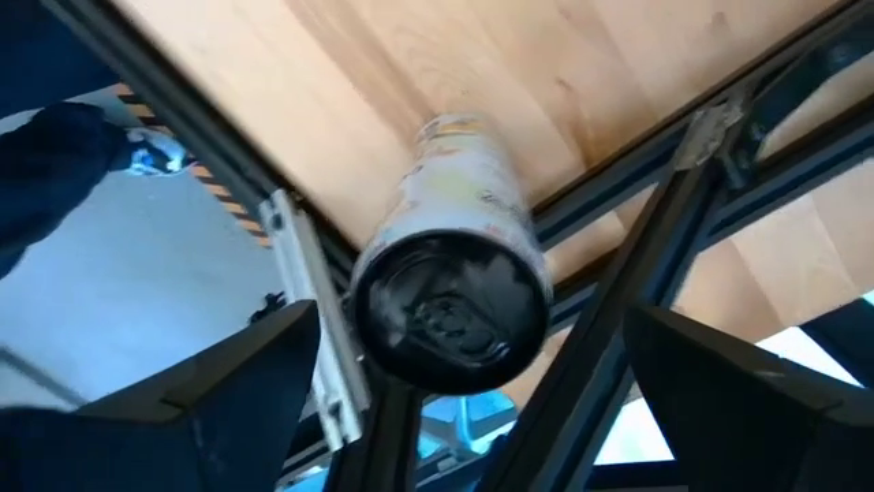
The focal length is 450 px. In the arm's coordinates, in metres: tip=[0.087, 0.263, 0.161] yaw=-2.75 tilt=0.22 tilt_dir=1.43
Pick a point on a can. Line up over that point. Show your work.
Can: at (454, 253)
Spot straight below the gripper: (478, 291)
Error right in the picture ≈ -0.007 m
Error up in the picture ≈ 0.011 m
Picture right, in the arm's axes = (cos(yaw), sin(yaw)) = (cos(-2.75), sin(-2.75)) = (-0.924, -0.382)
Picture up, in the arm's axes = (-sin(yaw), cos(yaw)) = (0.382, -0.924)
Move = error right × picture right + error up × picture up = -0.007 × (-0.924, -0.382) + 0.011 × (0.382, -0.924) = (0.011, -0.007) m
Goal = tip + move = (0.087, 0.263) + (0.011, -0.007) = (0.098, 0.256) m
Distance to move = √(0.011² + (-0.007)²) = 0.013 m
Lined up before the move (within 0.02 m)? 0.013 < 0.02, so yes
